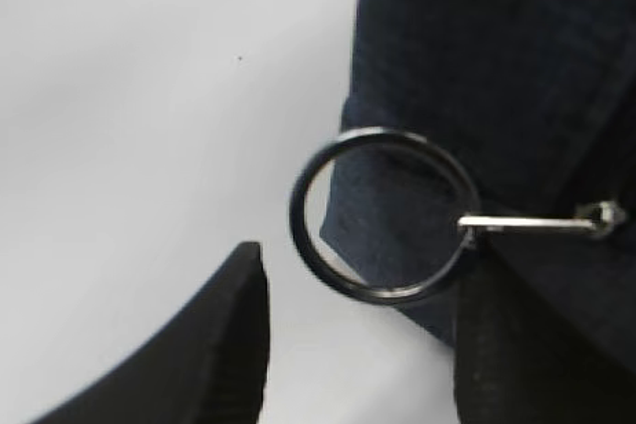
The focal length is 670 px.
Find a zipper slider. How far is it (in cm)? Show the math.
Position in the image: (595, 220)
Edges: (459, 220), (625, 220)
Size in pixels = 625 − 459 = 166 px
Actual size ≈ 2.5 cm
Distance = focal length × actual size / size in pixels = 670 × 2.5 / 166 = 10.1 cm
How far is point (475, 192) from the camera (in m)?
0.10
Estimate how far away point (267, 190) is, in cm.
21.9
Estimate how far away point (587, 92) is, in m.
0.08
